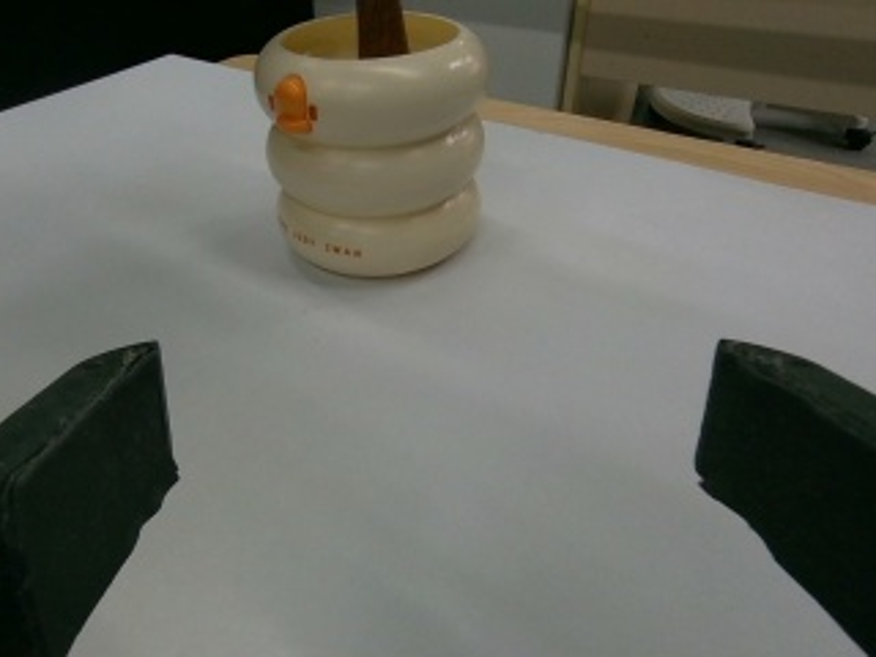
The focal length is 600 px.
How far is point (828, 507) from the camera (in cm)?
7.0
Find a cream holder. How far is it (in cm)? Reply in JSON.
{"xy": [376, 130], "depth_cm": 23.7}
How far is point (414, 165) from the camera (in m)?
0.252
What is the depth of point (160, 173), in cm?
39.1
